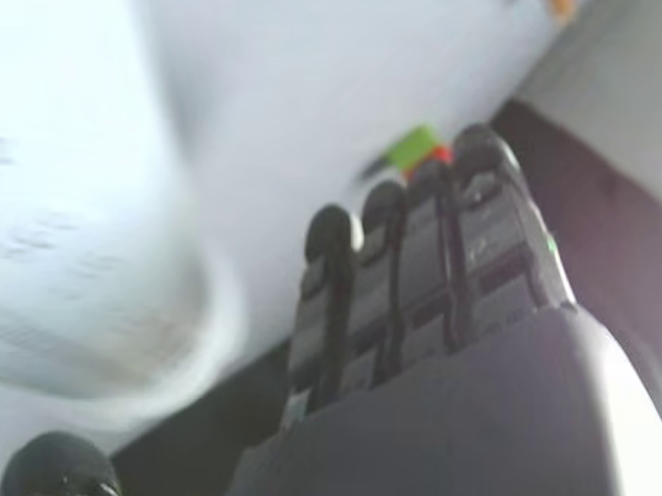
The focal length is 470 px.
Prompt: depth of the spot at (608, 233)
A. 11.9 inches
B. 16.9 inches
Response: B

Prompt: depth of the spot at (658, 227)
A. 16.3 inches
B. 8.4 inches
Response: A

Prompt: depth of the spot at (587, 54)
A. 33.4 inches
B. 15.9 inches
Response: B

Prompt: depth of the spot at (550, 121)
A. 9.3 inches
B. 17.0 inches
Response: B

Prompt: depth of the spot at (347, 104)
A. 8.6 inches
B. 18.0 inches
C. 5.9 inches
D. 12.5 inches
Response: A

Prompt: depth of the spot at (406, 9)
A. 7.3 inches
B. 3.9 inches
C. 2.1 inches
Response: A

